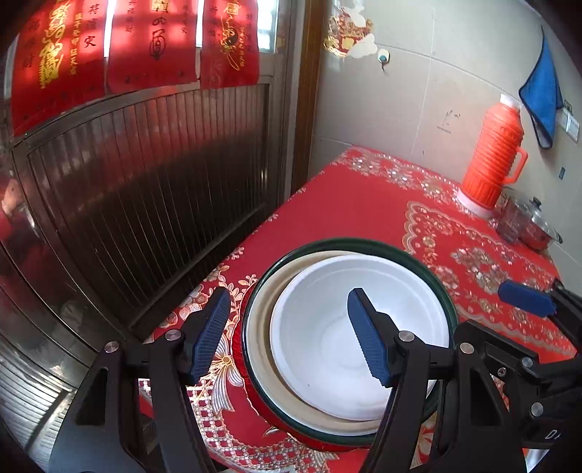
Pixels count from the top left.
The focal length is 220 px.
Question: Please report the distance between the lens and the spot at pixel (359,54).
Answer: 52.8 centimeters

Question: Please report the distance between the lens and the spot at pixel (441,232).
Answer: 36.6 centimeters

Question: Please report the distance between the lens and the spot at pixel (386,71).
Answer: 52.4 centimeters

